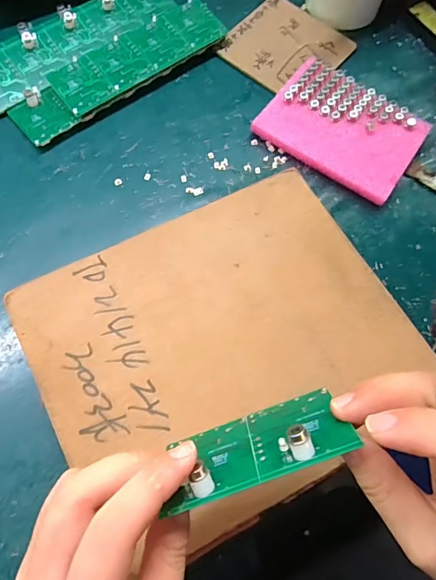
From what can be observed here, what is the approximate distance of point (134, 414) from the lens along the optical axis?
0.301 m

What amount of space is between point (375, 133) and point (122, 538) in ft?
1.272

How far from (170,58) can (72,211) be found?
7.27 inches

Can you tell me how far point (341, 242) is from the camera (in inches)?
14.11

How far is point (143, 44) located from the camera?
16.40 inches

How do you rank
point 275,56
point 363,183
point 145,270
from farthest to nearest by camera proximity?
point 275,56
point 363,183
point 145,270

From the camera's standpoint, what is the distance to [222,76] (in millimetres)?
437

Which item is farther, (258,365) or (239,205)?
(239,205)

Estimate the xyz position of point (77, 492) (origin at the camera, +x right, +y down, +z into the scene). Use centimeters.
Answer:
(-5.7, 8.1, 18.0)

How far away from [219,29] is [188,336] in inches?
12.74

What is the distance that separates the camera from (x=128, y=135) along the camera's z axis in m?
0.401

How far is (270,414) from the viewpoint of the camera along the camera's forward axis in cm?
23.0

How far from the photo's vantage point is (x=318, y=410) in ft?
0.707

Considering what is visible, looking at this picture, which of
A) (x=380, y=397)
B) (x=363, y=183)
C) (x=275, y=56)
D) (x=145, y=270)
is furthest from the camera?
(x=275, y=56)

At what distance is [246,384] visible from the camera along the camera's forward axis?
1.020 feet

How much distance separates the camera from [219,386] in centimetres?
30.9

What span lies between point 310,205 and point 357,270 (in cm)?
6.8

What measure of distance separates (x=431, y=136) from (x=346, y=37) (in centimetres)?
14.3

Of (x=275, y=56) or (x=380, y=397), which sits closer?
(x=380, y=397)

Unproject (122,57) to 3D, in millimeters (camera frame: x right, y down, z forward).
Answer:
(-93, -225, 410)

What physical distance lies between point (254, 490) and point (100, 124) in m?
0.337

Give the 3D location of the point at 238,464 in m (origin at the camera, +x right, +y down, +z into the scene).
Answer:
(0.009, 0.078, 0.201)

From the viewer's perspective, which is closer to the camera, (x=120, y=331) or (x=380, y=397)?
(x=380, y=397)
